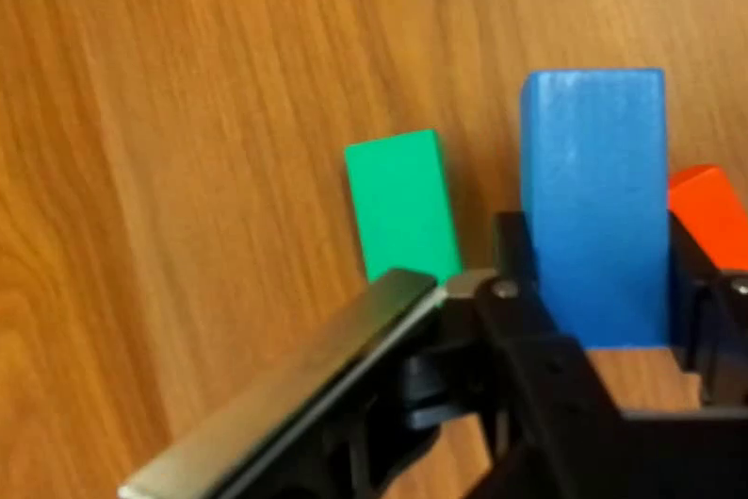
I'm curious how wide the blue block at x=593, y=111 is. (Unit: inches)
Probably around 1.2 inches.
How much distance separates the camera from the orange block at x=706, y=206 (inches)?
About 8.1 inches.
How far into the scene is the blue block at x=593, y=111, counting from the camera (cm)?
Depth: 15.5 centimeters.
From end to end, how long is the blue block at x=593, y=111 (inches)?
Estimated 2.4 inches.
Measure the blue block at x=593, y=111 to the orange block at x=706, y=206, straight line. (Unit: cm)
approx 7.0 centimeters
